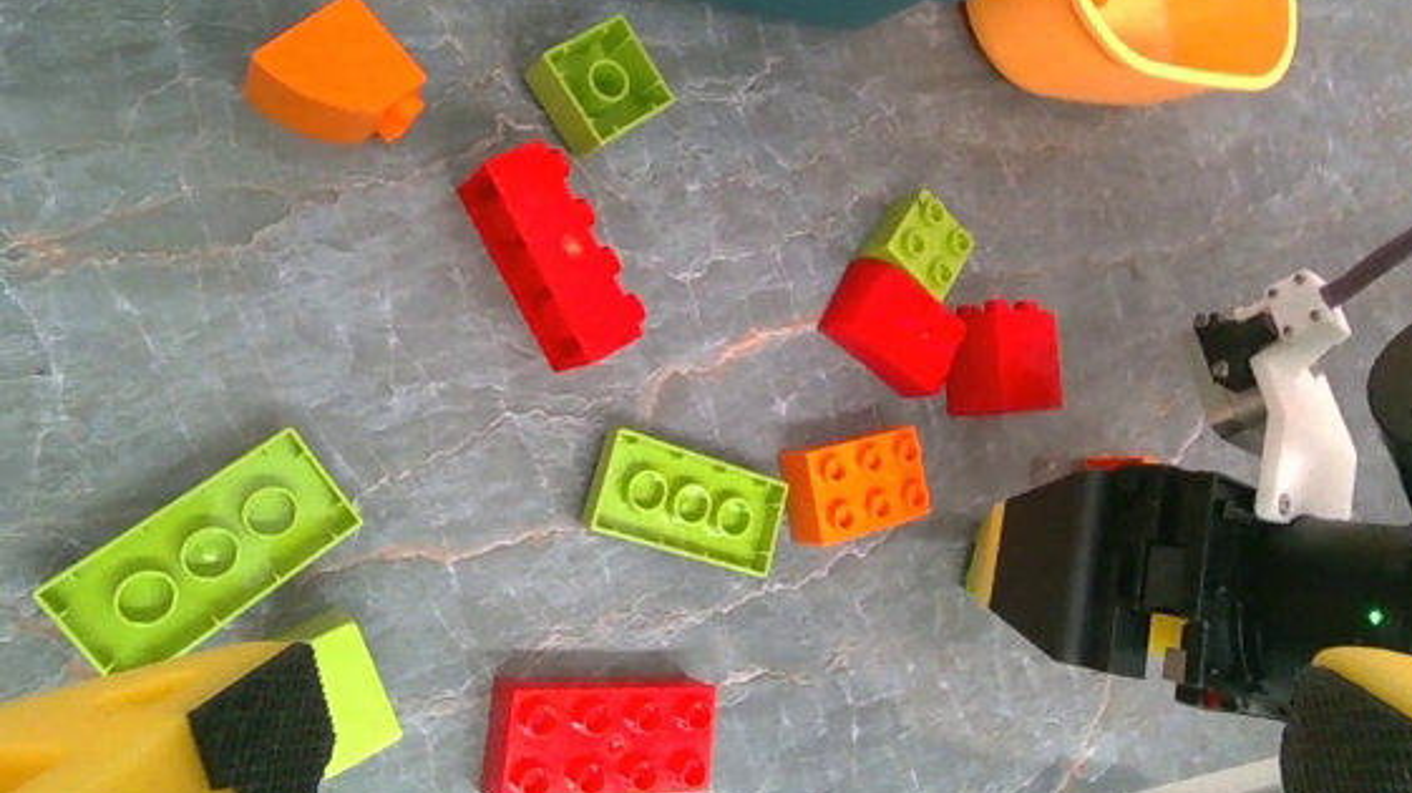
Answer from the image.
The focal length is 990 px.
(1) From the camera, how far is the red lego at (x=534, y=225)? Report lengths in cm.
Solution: Roughly 27.6 cm from the viewpoint.
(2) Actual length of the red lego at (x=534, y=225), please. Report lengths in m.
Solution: Best guess, 0.062 m.
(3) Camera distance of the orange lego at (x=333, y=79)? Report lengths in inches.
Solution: Roughly 9.9 in.
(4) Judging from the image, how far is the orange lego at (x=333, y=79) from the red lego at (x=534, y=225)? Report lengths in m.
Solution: Close to 0.062 m.
